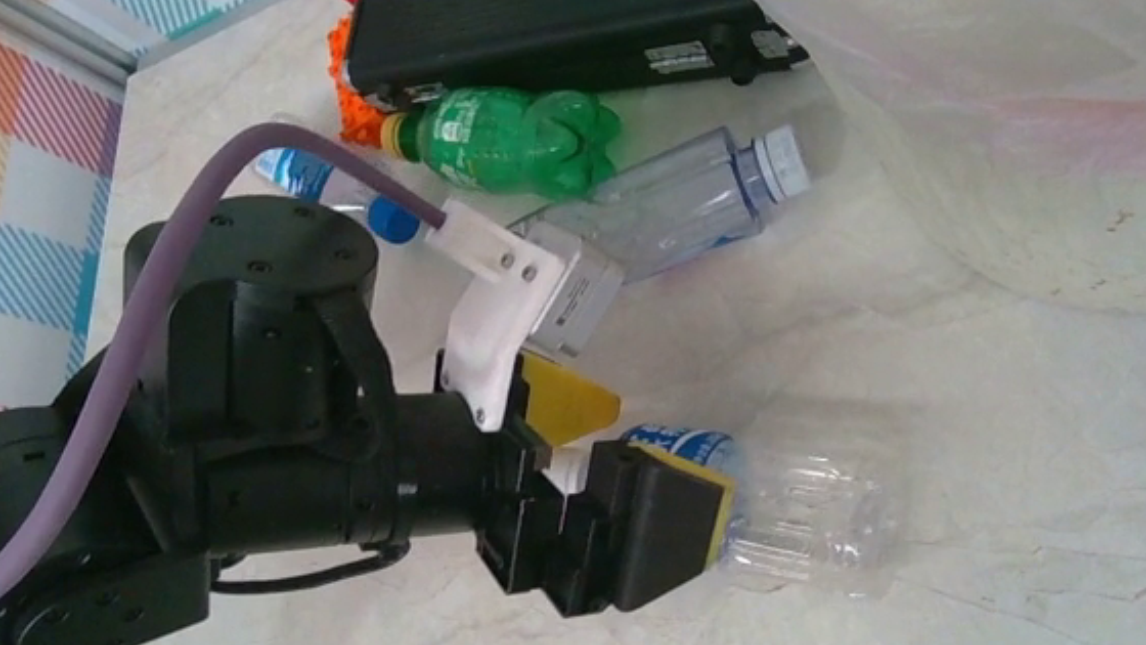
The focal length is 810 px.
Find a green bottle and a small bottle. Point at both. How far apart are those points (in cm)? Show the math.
Green bottle: pixel (498, 140), depth: about 44.9 cm
Small bottle: pixel (707, 195), depth: about 38.3 cm
Offset across the image: about 11.1 cm
Depth offset = 44.9 - 38.3 = 6.6 cm
Straight-line distance = sqrt(offset across the image^2 + depth offset^2) = sqrt(11.1^2 + 6.6^2) = 12.9 cm
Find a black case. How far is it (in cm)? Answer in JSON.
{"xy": [516, 3], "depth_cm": 44.7}
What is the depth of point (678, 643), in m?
0.399
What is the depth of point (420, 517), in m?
0.296
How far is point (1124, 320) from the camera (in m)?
0.320
